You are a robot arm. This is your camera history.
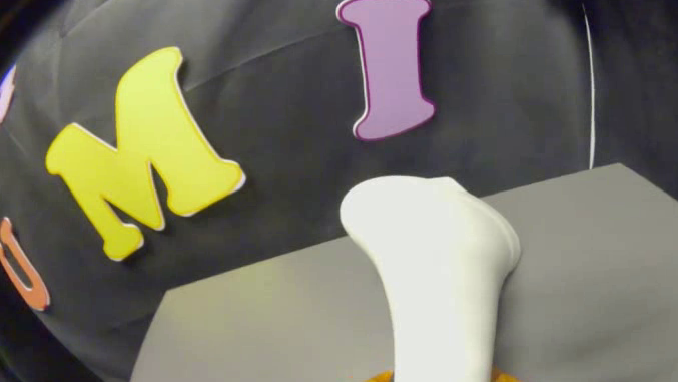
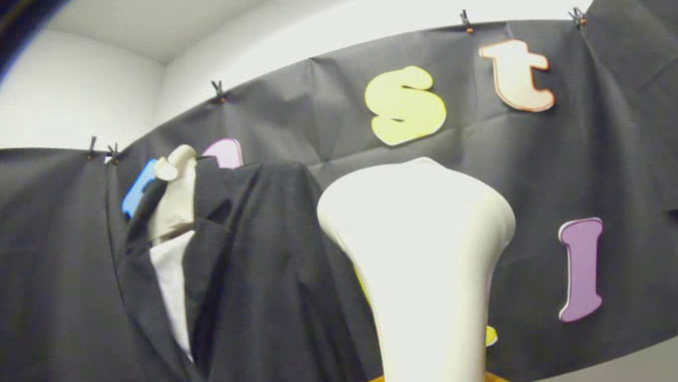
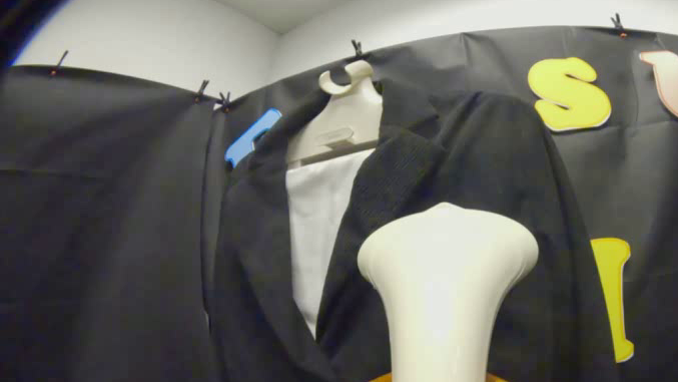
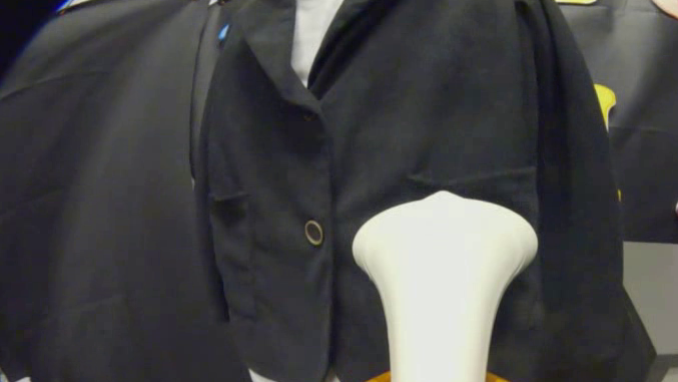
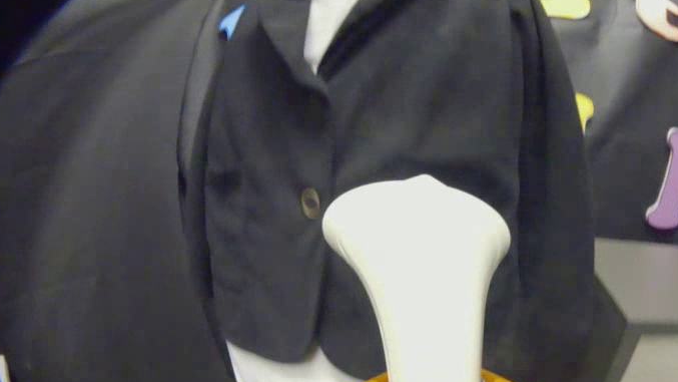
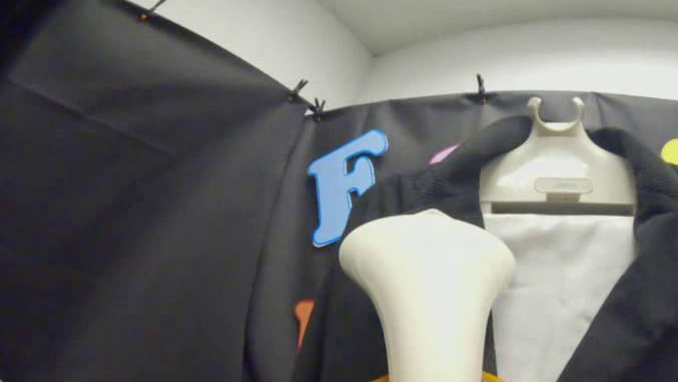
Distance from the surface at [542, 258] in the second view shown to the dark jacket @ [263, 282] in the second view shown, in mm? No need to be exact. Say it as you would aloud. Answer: Six hundred thirty-nine millimetres.
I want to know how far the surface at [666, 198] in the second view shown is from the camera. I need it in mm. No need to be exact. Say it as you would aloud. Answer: Four hundred ninety-eight millimetres.
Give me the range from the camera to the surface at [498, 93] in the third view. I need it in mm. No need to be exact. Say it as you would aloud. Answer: Three hundred four millimetres.
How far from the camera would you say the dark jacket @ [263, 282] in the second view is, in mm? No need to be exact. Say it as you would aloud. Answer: Three hundred fifty-one millimetres.
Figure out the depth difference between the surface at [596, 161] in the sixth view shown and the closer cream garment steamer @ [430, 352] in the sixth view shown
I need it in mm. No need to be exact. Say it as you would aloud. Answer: One hundred eleven millimetres.
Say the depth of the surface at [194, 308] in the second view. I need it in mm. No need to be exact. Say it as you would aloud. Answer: Three hundred fifty-four millimetres.
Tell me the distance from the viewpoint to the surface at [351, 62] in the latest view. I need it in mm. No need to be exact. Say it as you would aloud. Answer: Two thousand forty-five millimetres.
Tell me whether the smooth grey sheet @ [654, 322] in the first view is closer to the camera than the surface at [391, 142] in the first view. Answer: Yes.
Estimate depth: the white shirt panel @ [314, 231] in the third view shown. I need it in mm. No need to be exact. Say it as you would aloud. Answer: Three hundred twenty-three millimetres.
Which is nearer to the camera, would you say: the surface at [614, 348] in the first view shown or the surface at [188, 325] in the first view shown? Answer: The surface at [614, 348] in the first view shown.
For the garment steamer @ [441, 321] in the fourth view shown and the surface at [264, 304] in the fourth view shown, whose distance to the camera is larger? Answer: The surface at [264, 304] in the fourth view shown.
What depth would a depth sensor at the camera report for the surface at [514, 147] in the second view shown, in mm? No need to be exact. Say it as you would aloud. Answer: Six hundred ninety-six millimetres.
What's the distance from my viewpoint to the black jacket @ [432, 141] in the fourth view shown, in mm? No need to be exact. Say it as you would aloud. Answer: Two hundred thirty-four millimetres.
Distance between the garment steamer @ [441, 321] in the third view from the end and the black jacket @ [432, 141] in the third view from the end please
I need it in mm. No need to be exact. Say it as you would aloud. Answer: One hundred sixty-four millimetres.
